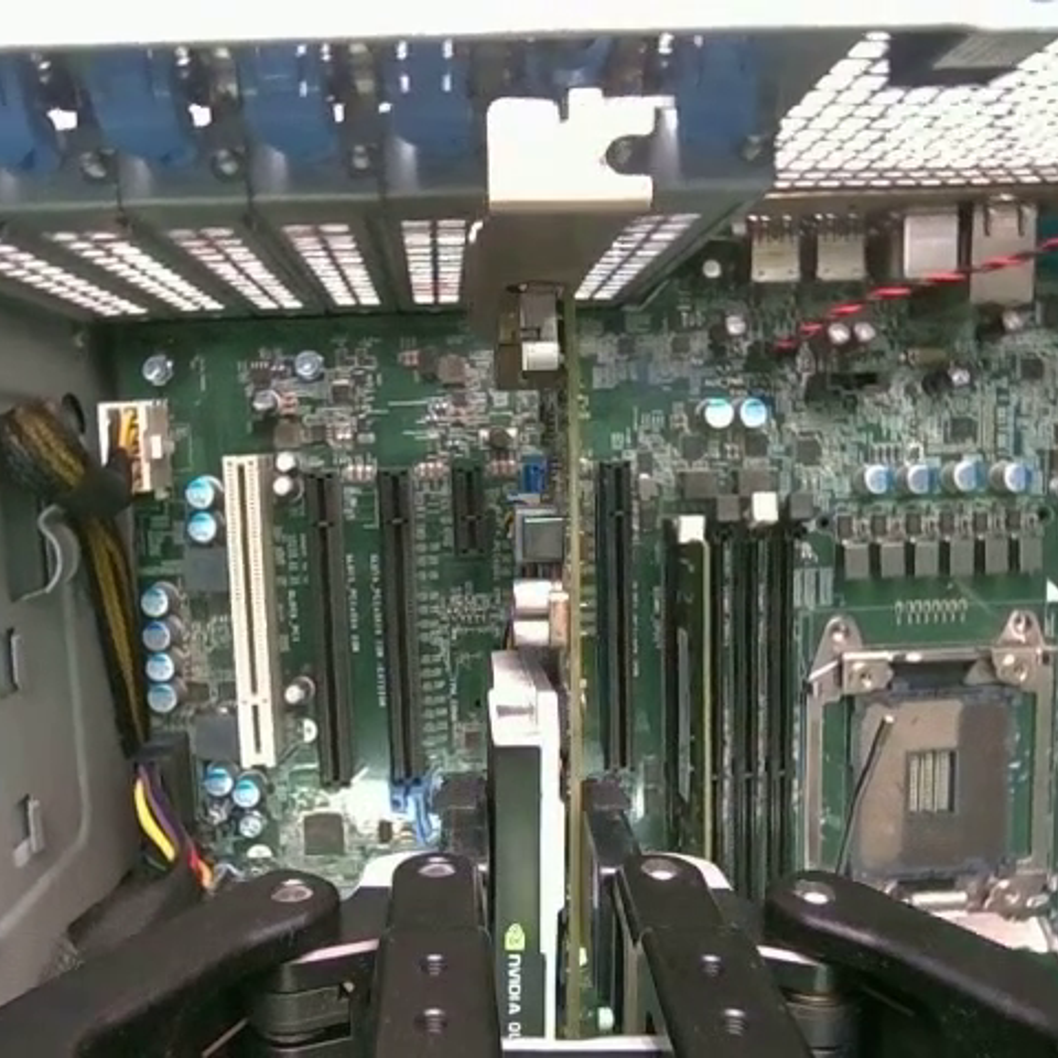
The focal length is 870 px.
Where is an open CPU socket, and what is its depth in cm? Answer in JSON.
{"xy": [924, 761], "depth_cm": 26.2}
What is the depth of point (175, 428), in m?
0.25
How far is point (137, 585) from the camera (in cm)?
25.0
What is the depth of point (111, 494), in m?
0.19
